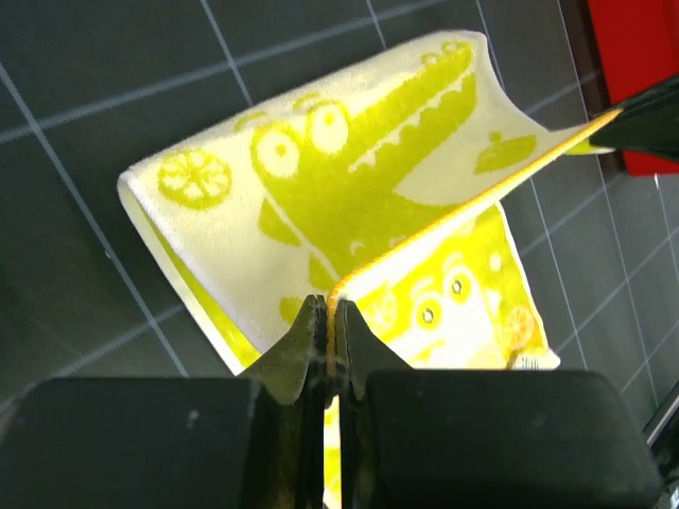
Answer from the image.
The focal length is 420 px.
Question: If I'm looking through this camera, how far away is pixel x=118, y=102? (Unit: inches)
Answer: 8 inches

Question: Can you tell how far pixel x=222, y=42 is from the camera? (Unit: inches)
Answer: 9 inches

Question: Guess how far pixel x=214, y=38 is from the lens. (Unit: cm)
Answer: 23 centimeters

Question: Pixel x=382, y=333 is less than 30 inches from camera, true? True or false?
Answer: true

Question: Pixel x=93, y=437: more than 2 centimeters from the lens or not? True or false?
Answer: true

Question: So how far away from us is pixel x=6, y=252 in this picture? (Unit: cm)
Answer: 19 centimeters

